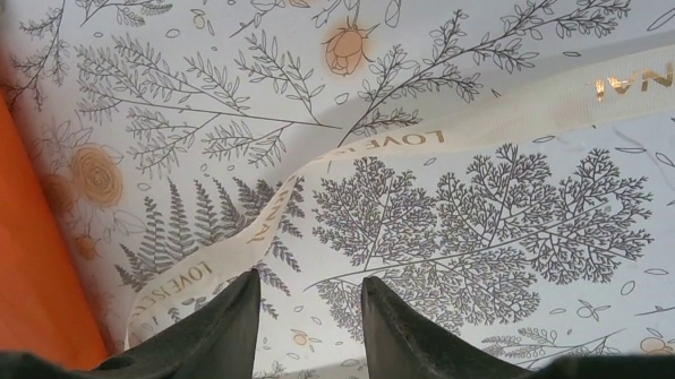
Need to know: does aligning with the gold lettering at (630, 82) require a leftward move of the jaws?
no

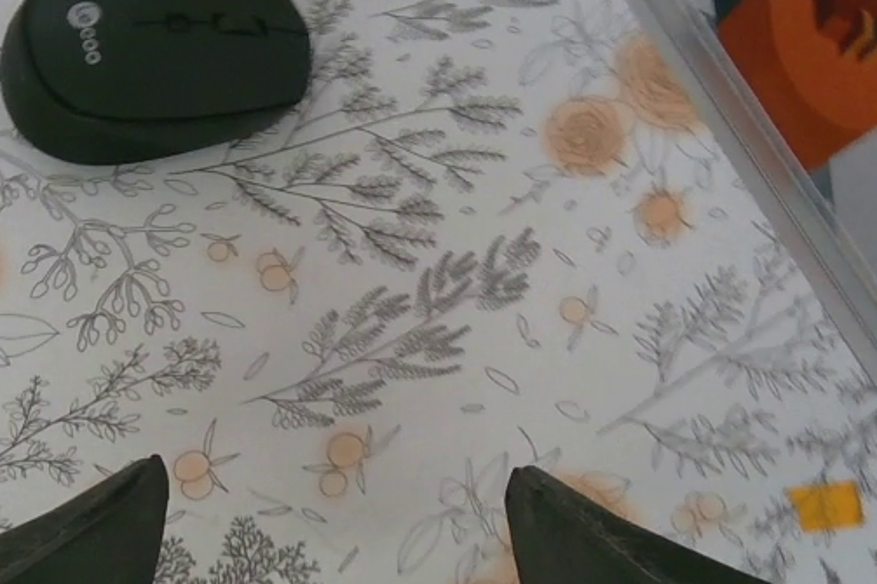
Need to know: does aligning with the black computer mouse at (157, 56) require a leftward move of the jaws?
yes

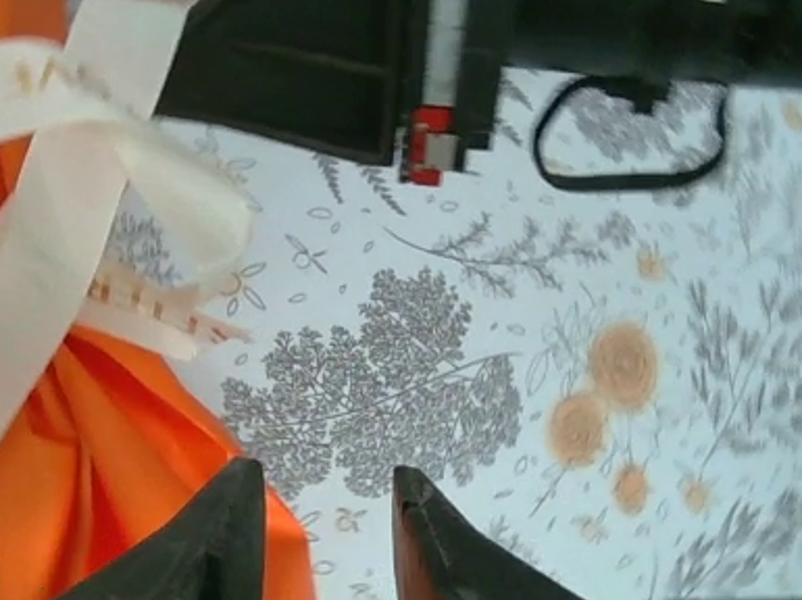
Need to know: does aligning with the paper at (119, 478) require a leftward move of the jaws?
yes

